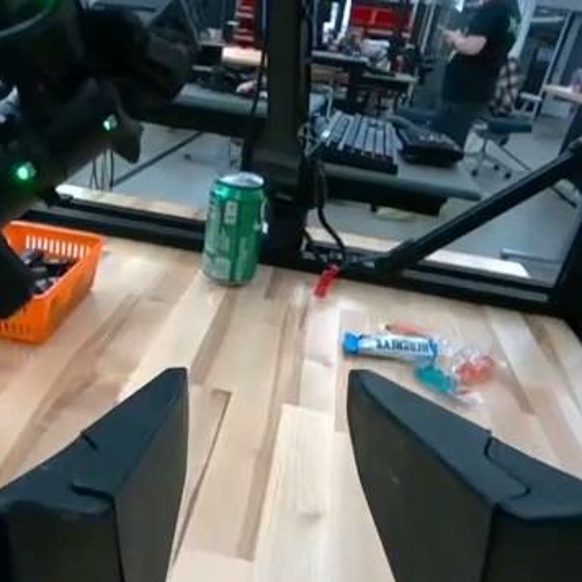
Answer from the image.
How far away along the pointing direction is the blue-and-white chocolate bar from the gripper fingertips? (Unit: cm) Say it as you would aloud.
Thirty-eight centimetres
Sideways move to line up with the blue-and-white chocolate bar, please. (Unit: cm) Say it as you would aloud.
Fifteen centimetres to the right
